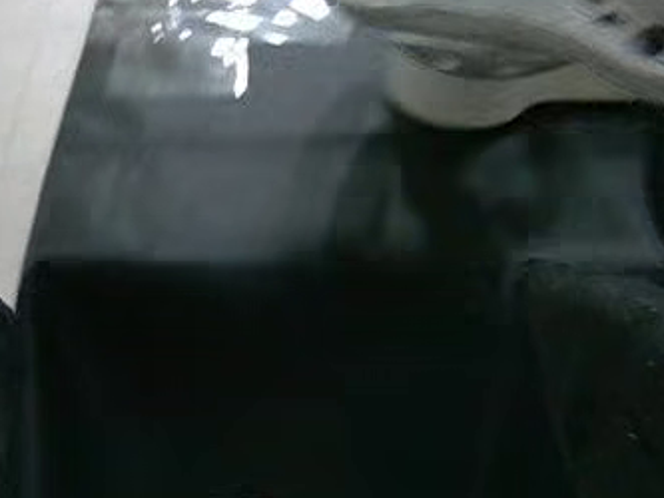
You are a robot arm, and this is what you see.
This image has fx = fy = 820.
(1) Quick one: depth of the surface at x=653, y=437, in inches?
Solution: Somewhere near 3.2 inches.
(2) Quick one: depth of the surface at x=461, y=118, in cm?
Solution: Maybe 29.7 centimetres.
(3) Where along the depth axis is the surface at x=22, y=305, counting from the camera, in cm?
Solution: Somewhere near 24.2 centimetres.
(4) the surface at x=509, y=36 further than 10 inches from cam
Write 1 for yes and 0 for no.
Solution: 0
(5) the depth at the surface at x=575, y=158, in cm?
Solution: It's about 29.2 centimetres away.
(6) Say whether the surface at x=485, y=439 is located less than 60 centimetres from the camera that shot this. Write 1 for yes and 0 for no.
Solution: 1
